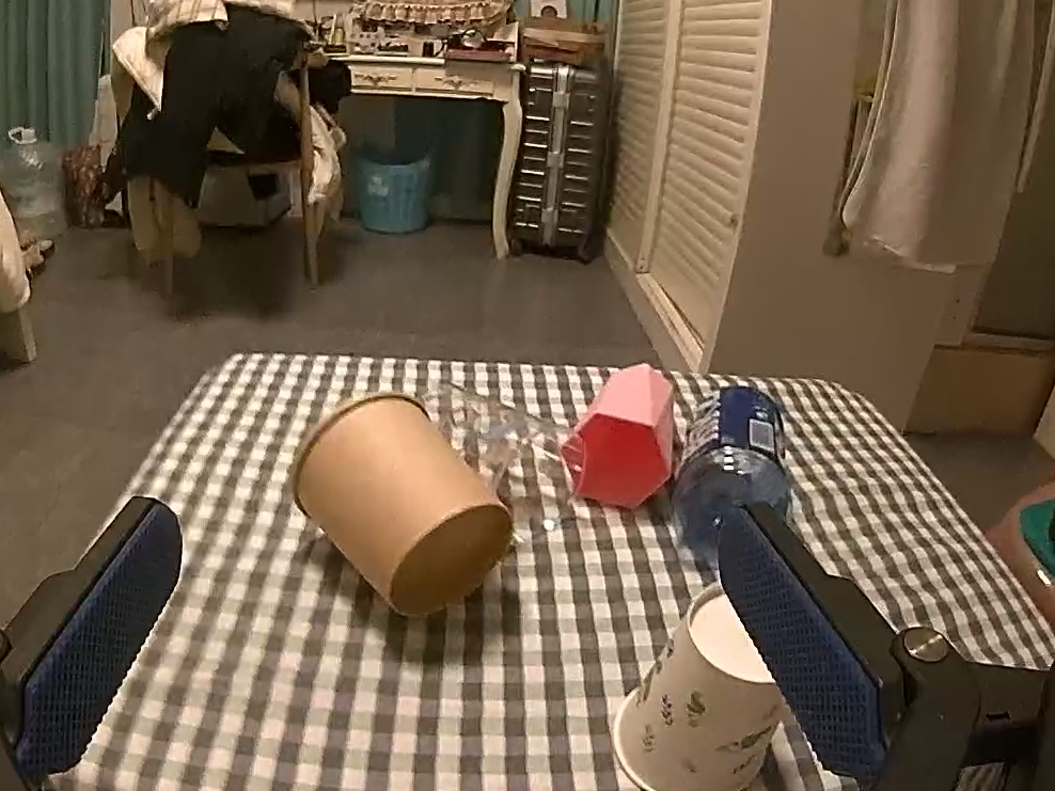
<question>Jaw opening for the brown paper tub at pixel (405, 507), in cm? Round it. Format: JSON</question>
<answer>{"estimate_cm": 8}</answer>
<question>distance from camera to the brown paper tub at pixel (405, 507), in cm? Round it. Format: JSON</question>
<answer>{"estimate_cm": 29}</answer>
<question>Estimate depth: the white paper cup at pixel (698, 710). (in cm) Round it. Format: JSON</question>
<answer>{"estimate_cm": 19}</answer>
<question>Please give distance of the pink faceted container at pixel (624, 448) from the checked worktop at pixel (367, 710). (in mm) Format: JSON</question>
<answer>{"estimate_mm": 213}</answer>
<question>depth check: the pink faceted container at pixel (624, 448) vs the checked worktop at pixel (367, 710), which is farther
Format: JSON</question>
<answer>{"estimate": "pink faceted container"}</answer>
